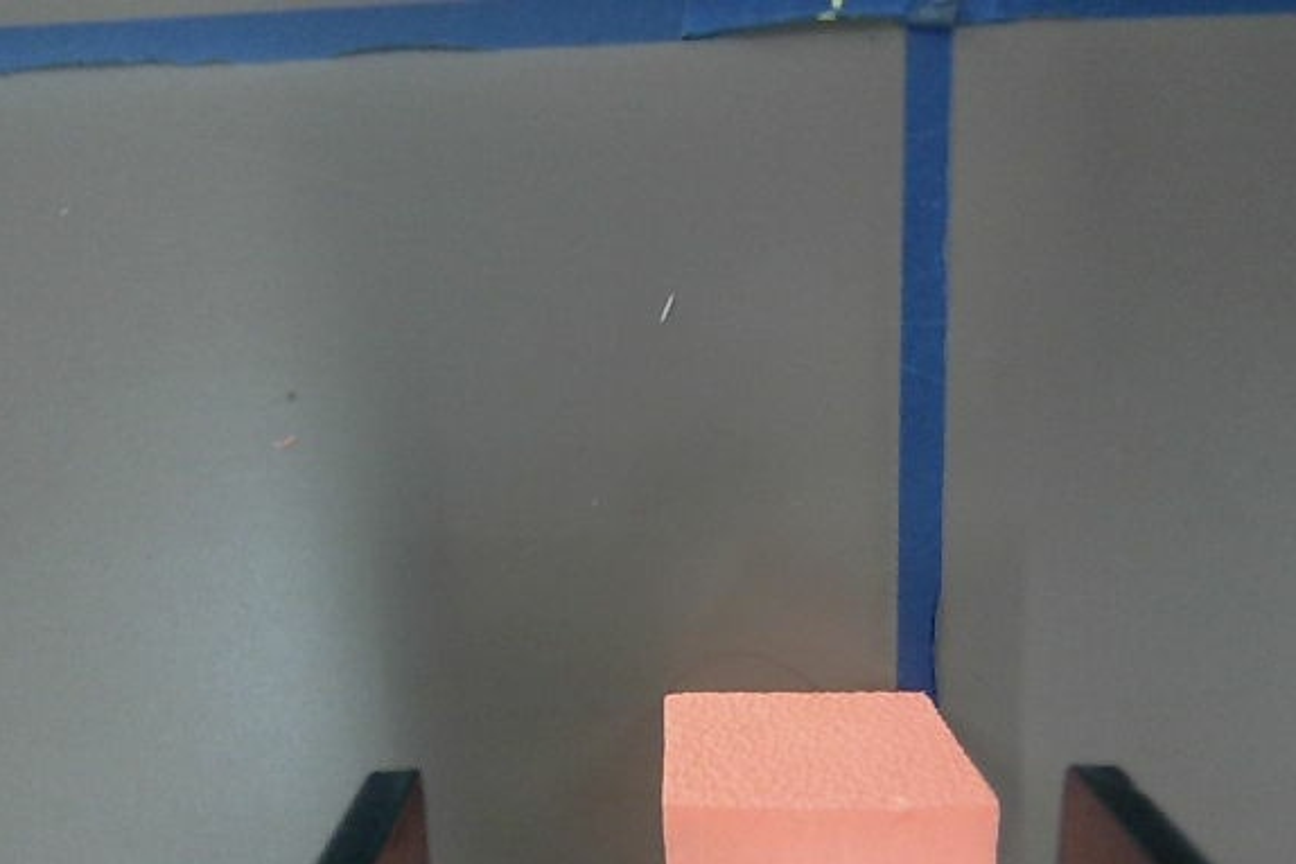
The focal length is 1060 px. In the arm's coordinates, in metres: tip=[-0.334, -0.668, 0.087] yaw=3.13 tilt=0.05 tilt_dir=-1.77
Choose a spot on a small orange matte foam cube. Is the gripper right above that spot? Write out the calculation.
Small orange matte foam cube: pixel (829, 813)
Where the gripper would land: (719, 648)
Error right in the picture ≈ 0.017 m
Error up in the picture ≈ -0.015 m
Picture right, in the arm's axes = (cos(yaw), sin(yaw)) = (cos(3.13), sin(3.13)) = (-1.000, 0.012)
Picture up, in the arm's axes = (-sin(yaw), cos(yaw)) = (-0.012, -1.000)
Move = error right × picture right + error up × picture up = 0.017 × (-1.000, 0.012) + (-0.015) × (-0.012, -1.000) = (-0.017, 0.015) m
Goal = tip + move = (-0.334, -0.668) + (-0.017, 0.015) = (-0.351, -0.653) m
Length of the move = √((-0.017)² + 0.015²) = 0.023 m
Lined up (within 0.02 m)? 0.023 ≥ 0.02, so no
